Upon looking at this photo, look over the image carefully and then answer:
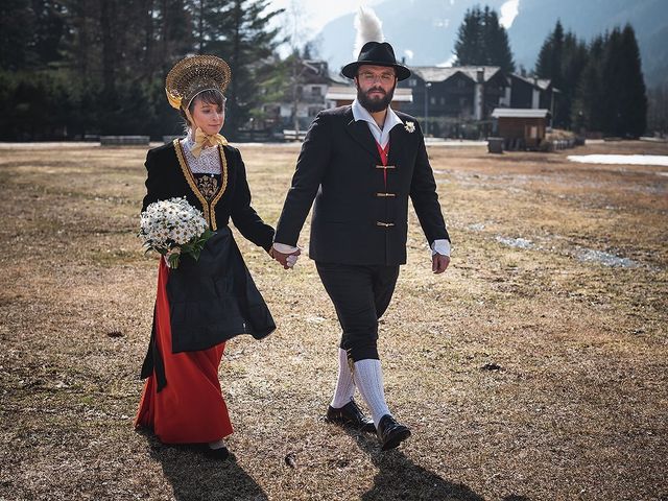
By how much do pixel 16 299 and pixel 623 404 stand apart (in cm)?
585

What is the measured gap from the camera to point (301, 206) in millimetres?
4617

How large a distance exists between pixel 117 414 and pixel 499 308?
4.46 metres

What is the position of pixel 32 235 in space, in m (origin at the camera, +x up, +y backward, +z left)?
(0.24, -12.29, 4.68)

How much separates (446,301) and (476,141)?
7068 cm

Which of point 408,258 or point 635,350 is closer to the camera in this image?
point 635,350

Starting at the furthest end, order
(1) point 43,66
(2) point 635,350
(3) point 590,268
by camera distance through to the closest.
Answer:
1. (1) point 43,66
2. (3) point 590,268
3. (2) point 635,350

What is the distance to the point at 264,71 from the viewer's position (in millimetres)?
66562

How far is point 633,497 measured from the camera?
3971mm

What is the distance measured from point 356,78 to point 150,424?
2.42m

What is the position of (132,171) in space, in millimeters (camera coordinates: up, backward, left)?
(2417, -24250, 6195)

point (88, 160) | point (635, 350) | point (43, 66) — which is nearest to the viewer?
point (635, 350)

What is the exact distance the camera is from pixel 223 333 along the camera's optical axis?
4.48 m

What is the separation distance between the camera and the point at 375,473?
4.25 meters

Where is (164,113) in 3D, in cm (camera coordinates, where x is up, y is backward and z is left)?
(890, -5128, 1100)

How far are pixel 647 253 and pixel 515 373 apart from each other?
6.94 m

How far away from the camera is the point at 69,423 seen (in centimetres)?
480

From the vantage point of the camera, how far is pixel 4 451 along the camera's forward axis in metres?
4.38

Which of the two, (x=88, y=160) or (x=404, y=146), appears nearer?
(x=404, y=146)

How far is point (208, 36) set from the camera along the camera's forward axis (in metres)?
63.0

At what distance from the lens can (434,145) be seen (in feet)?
193

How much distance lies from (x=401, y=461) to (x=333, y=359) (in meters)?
1.95

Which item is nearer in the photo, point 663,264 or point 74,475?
point 74,475
